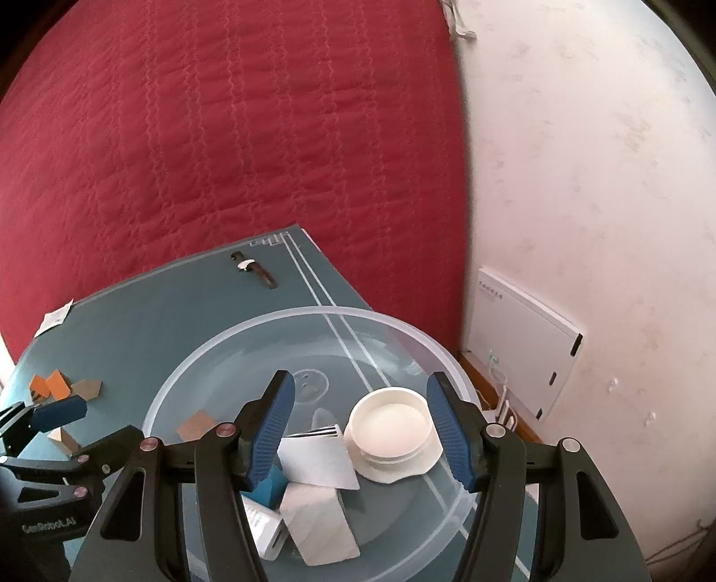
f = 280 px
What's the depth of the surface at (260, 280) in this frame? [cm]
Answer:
About 38.3 cm.
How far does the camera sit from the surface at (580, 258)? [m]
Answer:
About 0.466 m.
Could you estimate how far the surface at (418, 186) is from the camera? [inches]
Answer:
About 26.2 in.
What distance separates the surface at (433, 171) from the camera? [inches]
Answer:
About 26.0 in.
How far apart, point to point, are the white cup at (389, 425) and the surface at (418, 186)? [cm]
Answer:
About 65.1 cm.
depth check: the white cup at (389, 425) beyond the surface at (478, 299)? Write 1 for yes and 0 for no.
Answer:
0
